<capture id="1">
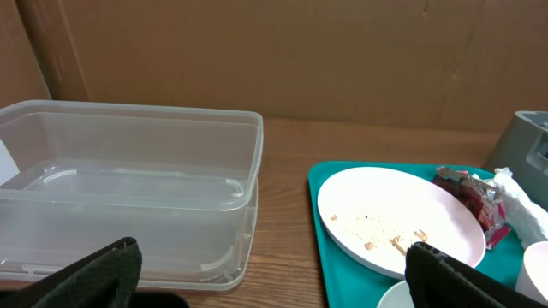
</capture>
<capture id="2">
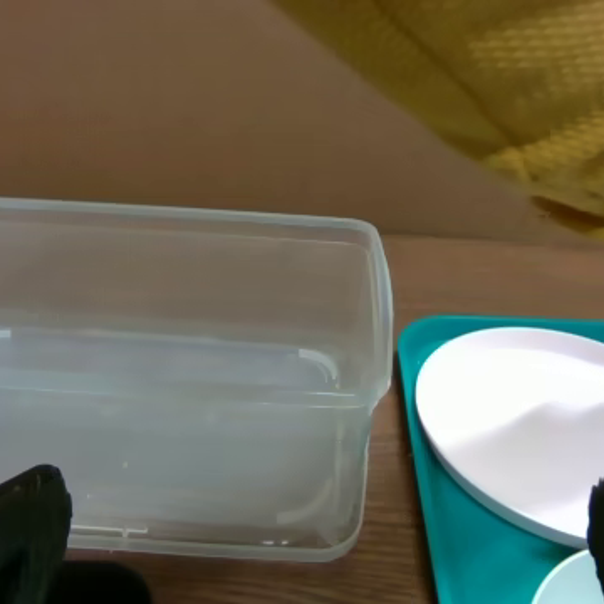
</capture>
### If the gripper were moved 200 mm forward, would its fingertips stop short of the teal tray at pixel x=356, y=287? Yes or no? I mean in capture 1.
no

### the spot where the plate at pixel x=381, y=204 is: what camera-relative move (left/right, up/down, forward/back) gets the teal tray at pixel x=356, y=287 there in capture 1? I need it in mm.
61 mm to the right, 62 mm up, 99 mm forward

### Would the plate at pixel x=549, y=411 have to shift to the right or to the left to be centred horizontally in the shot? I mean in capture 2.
left

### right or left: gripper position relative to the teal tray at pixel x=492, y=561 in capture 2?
left

